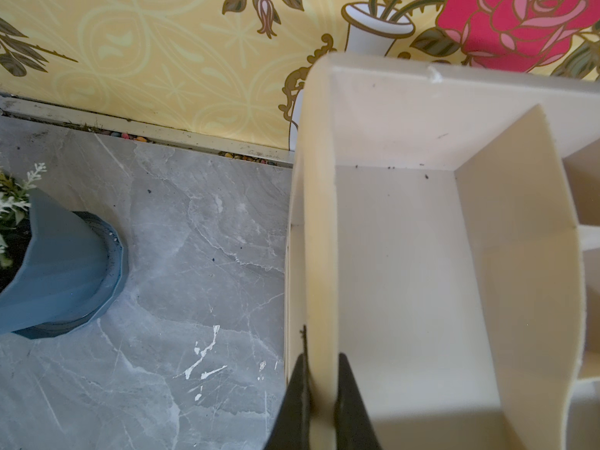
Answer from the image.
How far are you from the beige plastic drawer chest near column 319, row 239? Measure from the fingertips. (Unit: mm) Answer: 47
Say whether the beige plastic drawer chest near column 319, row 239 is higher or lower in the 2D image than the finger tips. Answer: higher
